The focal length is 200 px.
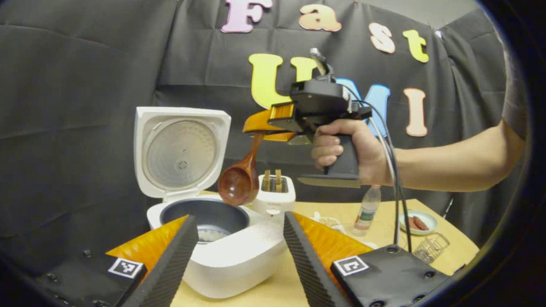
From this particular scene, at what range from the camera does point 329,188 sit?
0.993 meters

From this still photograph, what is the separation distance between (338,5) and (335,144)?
1246 millimetres

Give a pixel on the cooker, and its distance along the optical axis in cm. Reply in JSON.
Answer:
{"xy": [218, 252], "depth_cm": 27.7}

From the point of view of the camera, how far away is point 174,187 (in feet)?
1.527

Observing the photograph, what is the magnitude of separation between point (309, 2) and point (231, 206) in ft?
4.352

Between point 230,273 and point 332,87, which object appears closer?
point 332,87

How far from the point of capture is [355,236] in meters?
0.611

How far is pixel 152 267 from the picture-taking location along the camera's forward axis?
0.069 meters

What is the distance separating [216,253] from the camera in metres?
0.274

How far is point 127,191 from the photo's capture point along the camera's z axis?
74.6 centimetres

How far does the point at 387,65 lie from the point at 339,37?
13.60 inches

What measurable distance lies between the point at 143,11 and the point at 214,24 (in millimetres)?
440

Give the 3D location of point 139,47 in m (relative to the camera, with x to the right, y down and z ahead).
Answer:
(-0.645, -0.592, 0.651)

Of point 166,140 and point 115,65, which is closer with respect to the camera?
point 166,140

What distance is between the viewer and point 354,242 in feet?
0.331

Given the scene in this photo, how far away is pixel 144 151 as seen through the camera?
1.117 feet

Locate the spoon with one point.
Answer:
(239,182)

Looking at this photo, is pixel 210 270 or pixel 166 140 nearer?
pixel 210 270

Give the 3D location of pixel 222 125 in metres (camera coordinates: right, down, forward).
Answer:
(-0.133, -0.084, 0.498)
